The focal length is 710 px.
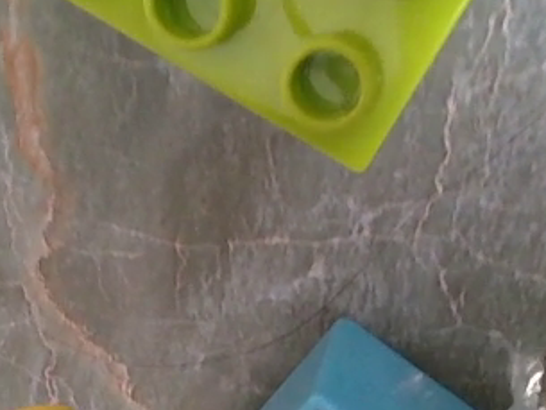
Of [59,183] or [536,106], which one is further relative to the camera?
[59,183]

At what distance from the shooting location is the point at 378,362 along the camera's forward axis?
94mm

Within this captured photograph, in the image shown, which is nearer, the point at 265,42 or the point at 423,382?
the point at 265,42

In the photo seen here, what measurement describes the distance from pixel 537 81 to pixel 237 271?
5.0cm

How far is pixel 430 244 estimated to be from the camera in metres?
0.096

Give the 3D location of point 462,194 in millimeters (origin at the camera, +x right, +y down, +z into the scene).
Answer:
(25, -1, 92)

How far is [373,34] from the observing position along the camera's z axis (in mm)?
69

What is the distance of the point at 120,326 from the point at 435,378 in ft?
0.164

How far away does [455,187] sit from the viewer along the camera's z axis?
9.2 cm

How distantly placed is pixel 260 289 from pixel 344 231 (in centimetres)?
1.6

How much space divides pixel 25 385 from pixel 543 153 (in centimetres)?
9.3

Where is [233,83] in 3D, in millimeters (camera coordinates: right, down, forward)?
(-4, -13, 75)

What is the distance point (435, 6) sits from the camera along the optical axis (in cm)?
6.7

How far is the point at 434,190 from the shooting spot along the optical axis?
0.093 m

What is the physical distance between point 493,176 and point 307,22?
35 mm

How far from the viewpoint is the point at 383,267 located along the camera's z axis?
0.099 metres

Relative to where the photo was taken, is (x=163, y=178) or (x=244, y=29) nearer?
(x=244, y=29)

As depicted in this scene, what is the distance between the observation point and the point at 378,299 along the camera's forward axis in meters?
0.101

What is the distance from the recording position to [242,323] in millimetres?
108

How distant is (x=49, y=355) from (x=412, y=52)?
83mm

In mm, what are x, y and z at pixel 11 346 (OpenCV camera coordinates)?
(-44, 24, 122)
